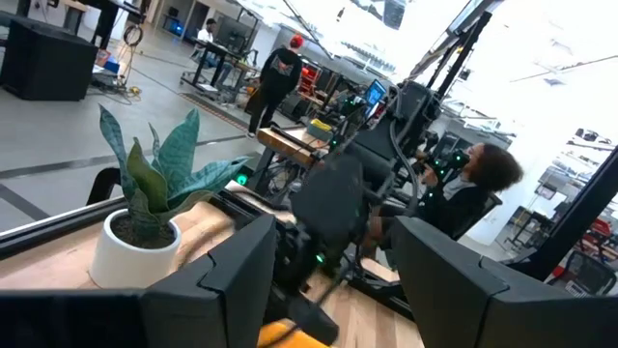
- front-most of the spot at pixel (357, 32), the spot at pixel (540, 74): the spot at pixel (540, 74)
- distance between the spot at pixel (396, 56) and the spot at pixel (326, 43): 1.1 metres
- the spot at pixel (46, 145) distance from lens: 2.1 metres
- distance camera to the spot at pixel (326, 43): 4.7 metres
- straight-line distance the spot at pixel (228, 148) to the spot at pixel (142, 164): 3.7 metres
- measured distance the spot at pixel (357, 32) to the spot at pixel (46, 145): 4.0 metres
